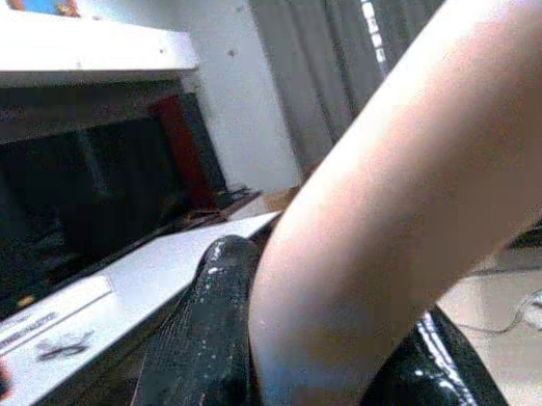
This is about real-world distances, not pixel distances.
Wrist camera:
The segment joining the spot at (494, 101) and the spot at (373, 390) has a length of 1.7 inches.
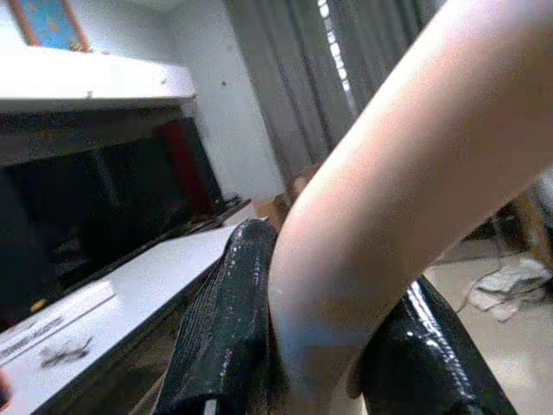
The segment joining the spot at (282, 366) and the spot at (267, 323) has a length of 0.4 inches.
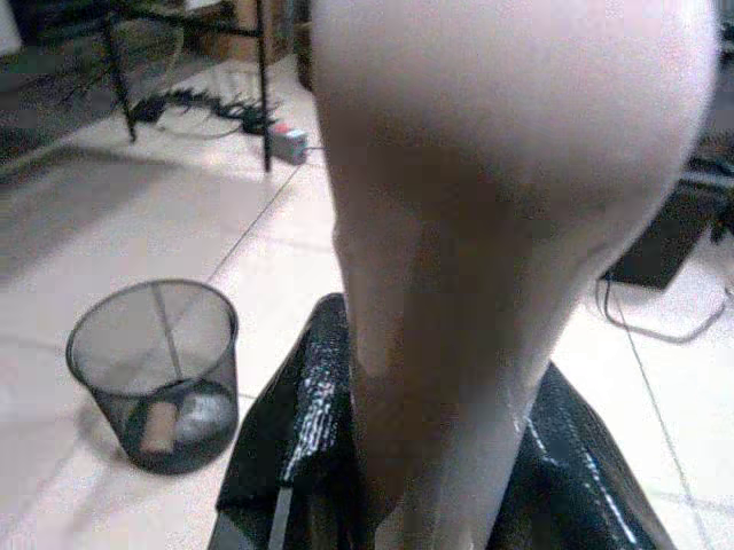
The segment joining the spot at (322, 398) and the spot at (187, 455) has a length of 30.1 inches.
